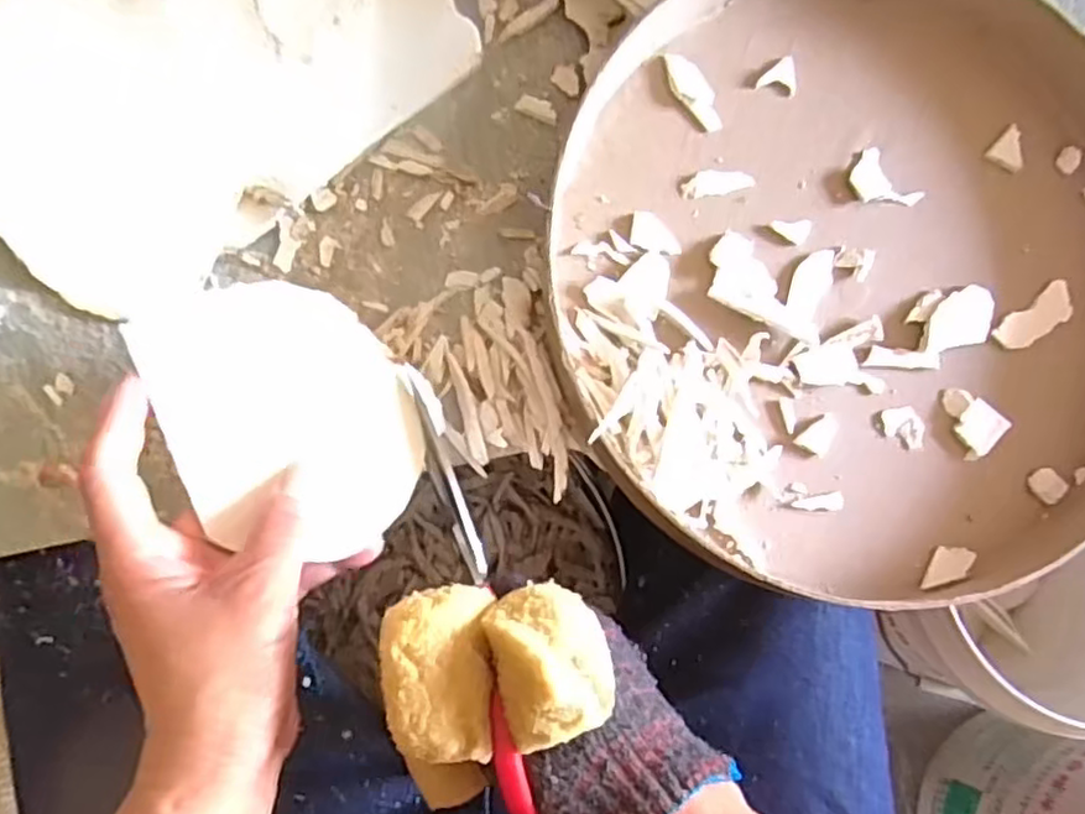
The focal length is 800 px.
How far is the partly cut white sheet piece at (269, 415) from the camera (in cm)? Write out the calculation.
Edges: (234, 283), (345, 558)
True size ≈ 11.9 cm
Apparent size = sqrt((345 - 234)^2 + (558 - 283)^2) = 297 px
Depth = focal length * true size / apparent size = 800 * 11.9 / 297 = 32.1 cm
